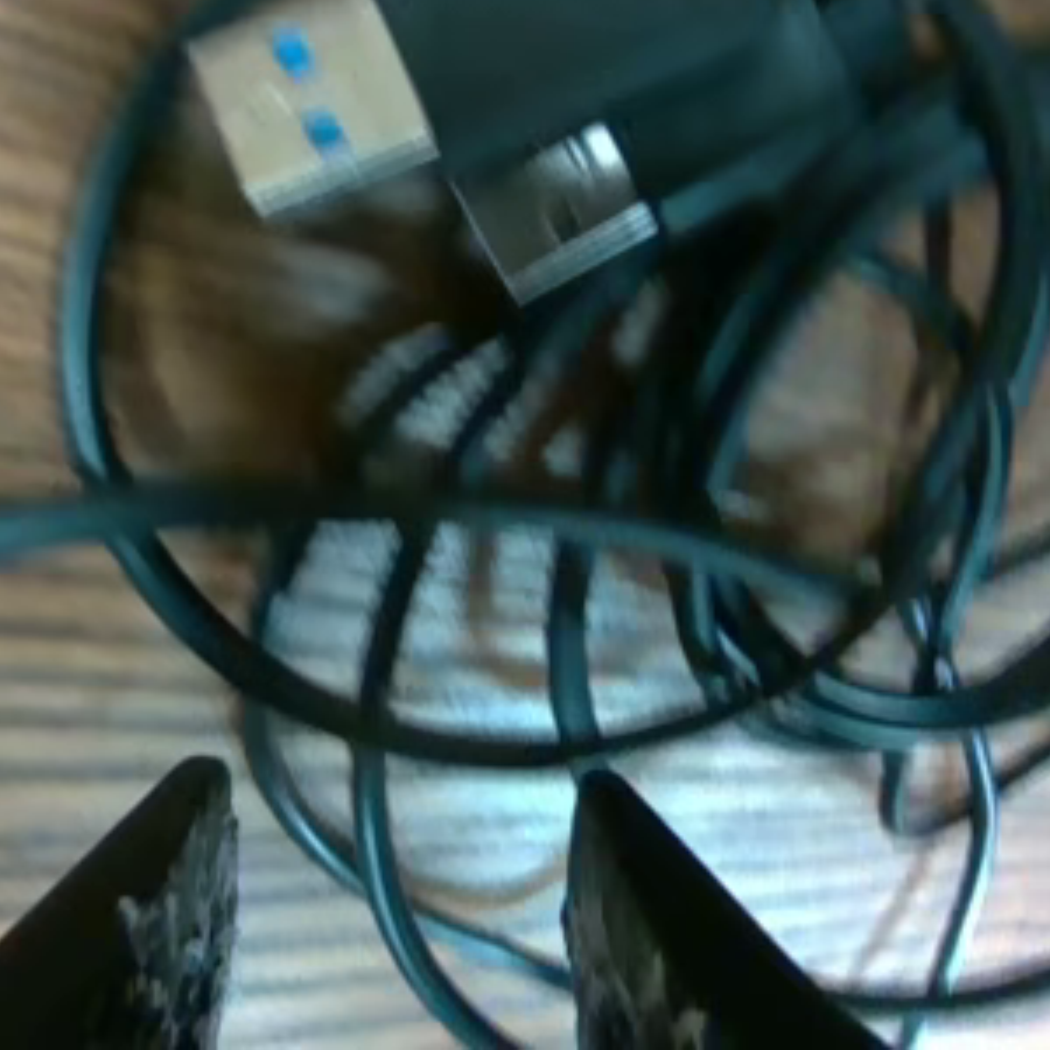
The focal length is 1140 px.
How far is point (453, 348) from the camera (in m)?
0.102
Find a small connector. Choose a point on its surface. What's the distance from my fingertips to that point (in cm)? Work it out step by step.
Where the fingertips would meet: pixel (404, 825), depth ≈ 9.5 cm
Small connector: pixel (299, 71), depth ≈ 8.0 cm
Ahead = object depth − fingertip depth = 8.0 − 9.5 = -1.5 cm
Right of the fingertips ≈ -0.7 cm
Down from the fingertips ≈ -5.8 cm
Distance = √(ahead² + right² + down²) = √((-1.5)² + (-0.7)² + (-5.8)²) = 6.0 cm
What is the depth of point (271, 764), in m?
0.116
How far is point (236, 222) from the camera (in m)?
0.089
